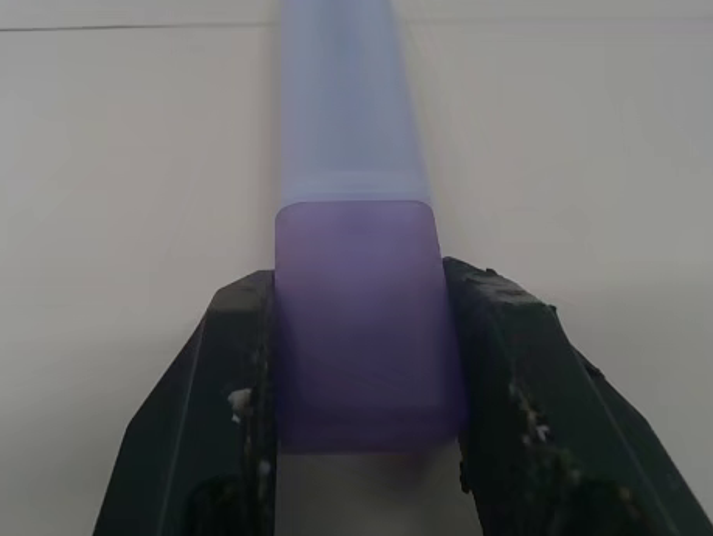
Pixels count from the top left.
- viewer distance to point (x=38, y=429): 93 millimeters
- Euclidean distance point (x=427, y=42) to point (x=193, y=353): 116 millimeters
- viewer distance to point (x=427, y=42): 156 millimeters
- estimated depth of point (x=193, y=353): 69 millimeters
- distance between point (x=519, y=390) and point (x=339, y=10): 96 millimeters
